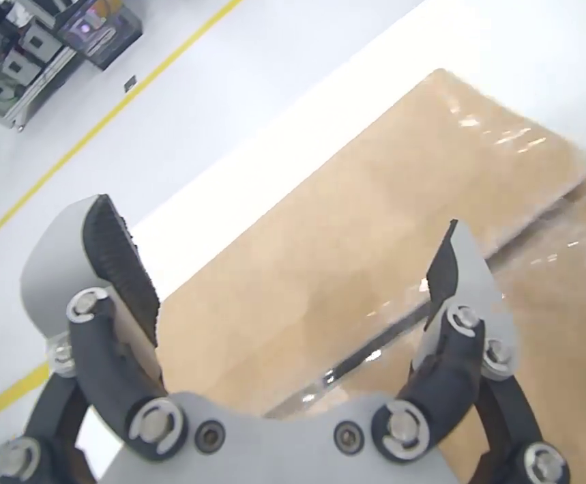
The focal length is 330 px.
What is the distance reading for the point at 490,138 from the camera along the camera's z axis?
0.611 feet

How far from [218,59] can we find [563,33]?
1.699m

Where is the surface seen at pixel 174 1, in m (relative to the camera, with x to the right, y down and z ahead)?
(-0.866, -1.752, 2.146)

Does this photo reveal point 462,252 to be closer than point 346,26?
Yes

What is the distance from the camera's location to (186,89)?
1.722m

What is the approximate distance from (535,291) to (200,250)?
0.429 m

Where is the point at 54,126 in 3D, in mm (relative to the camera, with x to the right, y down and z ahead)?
(-1941, -927, 2452)

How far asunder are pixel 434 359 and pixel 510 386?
2.3 cm

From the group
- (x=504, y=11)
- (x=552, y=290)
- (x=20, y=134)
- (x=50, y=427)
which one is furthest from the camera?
(x=20, y=134)

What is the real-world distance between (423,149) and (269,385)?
0.180 meters

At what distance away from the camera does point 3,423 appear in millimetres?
1636

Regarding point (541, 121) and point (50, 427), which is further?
point (541, 121)

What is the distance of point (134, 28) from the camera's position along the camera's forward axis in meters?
2.175

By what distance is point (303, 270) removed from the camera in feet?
0.737

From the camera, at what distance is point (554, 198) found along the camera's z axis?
0.526 feet

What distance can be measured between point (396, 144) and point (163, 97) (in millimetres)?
1957

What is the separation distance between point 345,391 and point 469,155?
6.07 inches

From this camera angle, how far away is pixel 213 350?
24.2 centimetres

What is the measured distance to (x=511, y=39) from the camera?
36.0 centimetres

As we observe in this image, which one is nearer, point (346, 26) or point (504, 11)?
point (504, 11)

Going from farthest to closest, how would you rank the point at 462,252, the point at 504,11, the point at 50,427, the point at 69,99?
the point at 69,99 → the point at 504,11 → the point at 462,252 → the point at 50,427

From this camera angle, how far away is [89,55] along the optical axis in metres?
2.214

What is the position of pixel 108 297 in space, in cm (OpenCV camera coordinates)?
(-4.8, 1.5, 8.4)
